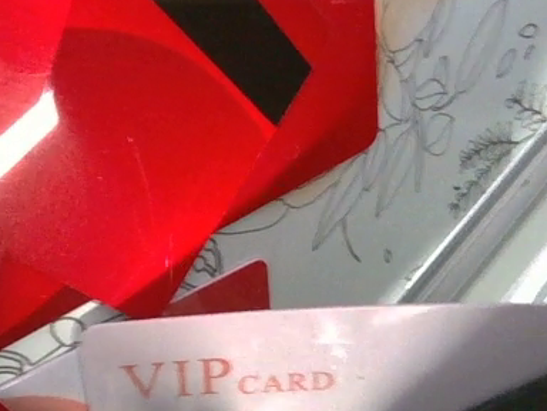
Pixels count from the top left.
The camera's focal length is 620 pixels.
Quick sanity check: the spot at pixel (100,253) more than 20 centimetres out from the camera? no
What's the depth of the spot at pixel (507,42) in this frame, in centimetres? 14.2
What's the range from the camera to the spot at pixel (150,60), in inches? 3.1
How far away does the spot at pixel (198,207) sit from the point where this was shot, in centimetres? 9.3
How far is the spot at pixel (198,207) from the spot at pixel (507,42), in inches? 3.3
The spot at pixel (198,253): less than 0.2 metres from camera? yes
